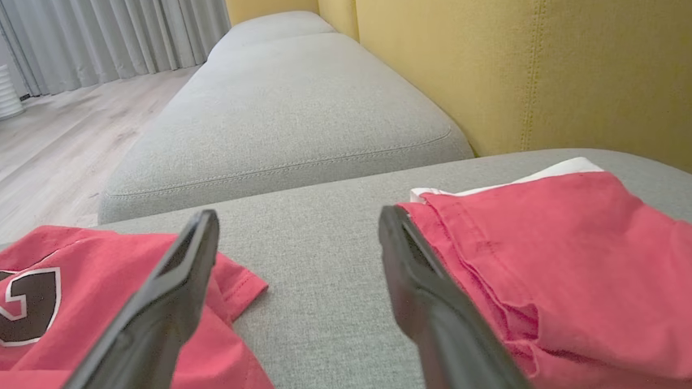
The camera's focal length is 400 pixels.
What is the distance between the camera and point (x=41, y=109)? Estimated at 266.2 centimeters.
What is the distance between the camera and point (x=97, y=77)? Estimated at 322.3 centimeters.
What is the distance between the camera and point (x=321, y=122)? Estimated at 60.7 centimeters.
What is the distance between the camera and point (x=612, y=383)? Estimated at 16.6 centimeters.
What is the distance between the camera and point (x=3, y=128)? Estimated at 233.4 centimeters.
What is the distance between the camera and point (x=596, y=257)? Estimated at 22.4 centimeters.
